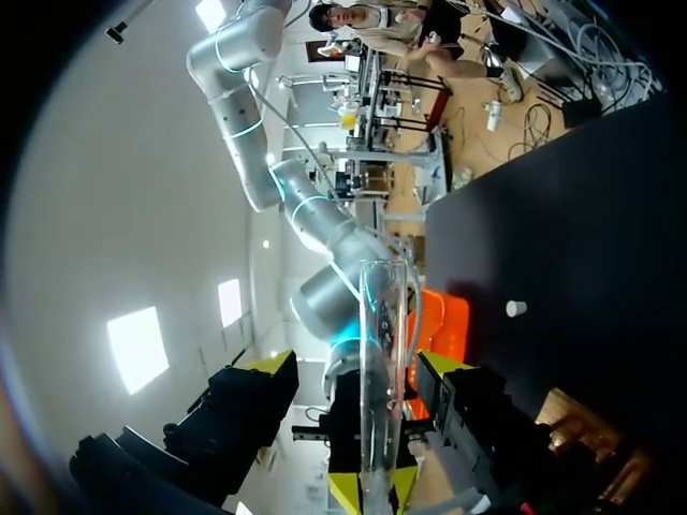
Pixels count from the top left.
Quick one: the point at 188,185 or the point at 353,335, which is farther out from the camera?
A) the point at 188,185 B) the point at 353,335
A
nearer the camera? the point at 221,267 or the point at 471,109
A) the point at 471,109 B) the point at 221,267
A
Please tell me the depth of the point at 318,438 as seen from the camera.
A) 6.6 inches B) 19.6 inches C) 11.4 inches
A
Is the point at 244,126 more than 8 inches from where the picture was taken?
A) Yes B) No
A
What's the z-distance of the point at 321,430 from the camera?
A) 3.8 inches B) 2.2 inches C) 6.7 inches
C
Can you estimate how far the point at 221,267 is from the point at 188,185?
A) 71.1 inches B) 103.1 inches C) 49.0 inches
C
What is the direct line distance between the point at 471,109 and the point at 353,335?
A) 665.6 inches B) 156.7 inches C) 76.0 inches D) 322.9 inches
C
